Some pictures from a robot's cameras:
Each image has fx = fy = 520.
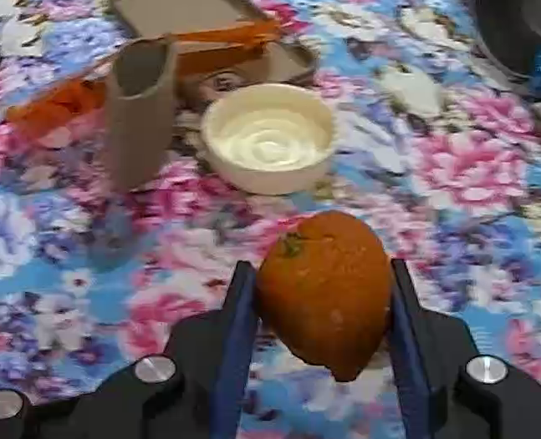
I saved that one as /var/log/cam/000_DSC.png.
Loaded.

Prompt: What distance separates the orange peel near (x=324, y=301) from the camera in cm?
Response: 10.4 cm.

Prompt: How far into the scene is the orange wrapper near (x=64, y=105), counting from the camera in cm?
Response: 24.4 cm.

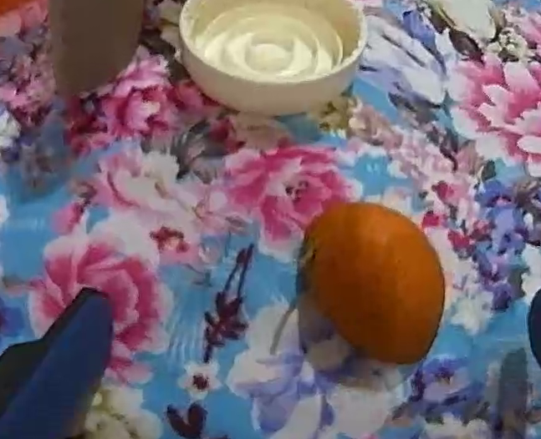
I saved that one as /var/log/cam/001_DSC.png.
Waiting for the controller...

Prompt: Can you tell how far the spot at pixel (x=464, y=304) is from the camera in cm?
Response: 12.5 cm.

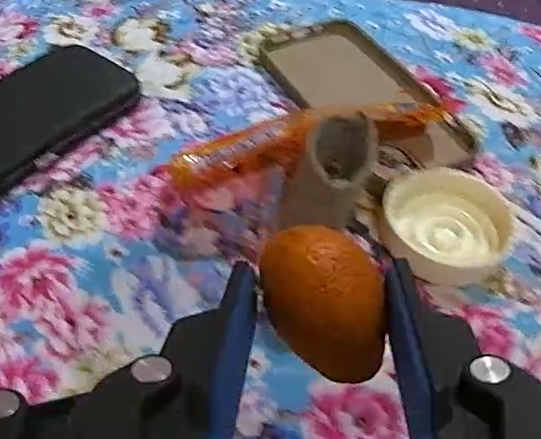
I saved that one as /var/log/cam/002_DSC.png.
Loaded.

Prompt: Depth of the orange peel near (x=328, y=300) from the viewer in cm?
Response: 11.3 cm.

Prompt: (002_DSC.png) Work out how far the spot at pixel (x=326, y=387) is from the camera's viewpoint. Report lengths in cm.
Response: 18.1 cm.

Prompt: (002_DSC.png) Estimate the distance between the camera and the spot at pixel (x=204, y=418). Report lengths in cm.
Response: 7.4 cm.

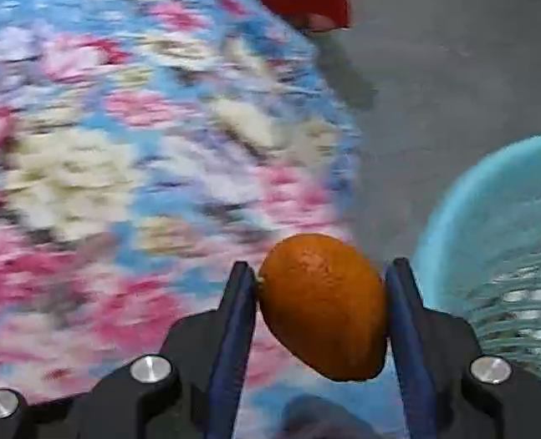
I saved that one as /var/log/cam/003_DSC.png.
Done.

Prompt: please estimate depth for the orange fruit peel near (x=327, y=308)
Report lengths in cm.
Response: 11.0 cm.

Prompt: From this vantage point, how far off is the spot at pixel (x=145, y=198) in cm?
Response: 20.4 cm.

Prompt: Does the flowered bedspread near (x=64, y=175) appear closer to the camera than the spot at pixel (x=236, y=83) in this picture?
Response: Yes.

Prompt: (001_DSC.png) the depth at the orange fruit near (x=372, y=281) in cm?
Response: 10.9 cm.

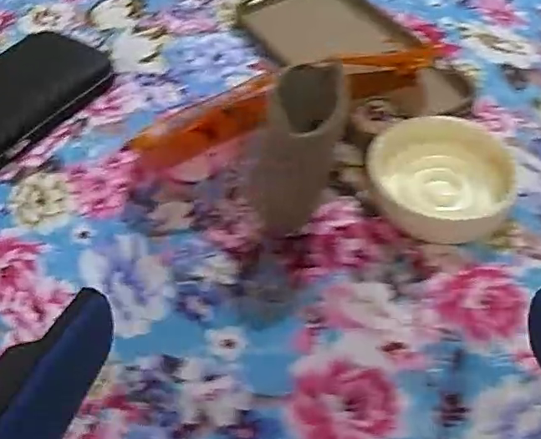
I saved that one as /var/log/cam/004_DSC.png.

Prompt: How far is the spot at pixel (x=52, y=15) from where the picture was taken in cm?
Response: 32.5 cm.

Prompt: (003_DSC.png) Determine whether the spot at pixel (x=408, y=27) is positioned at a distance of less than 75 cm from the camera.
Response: No.

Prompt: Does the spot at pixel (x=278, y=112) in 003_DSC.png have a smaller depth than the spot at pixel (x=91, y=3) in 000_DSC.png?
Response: Yes.

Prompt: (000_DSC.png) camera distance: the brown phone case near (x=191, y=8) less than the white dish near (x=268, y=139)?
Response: No.

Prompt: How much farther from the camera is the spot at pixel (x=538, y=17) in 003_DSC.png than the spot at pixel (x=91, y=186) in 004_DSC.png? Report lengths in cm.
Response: 125.7 cm.

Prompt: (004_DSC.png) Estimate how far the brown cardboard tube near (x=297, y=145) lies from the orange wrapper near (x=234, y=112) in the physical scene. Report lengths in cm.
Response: 6.7 cm.

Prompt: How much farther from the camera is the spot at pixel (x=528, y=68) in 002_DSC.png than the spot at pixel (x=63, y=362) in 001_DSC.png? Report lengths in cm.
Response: 22.8 cm.

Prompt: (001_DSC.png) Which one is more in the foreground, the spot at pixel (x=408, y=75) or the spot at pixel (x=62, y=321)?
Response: The spot at pixel (x=62, y=321).

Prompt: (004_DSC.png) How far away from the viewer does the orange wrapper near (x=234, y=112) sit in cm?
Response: 22.2 cm.

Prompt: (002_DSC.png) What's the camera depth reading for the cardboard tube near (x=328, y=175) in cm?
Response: 20.0 cm.

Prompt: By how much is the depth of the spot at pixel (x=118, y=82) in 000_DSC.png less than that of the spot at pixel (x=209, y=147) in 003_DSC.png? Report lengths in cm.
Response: 3.5 cm.

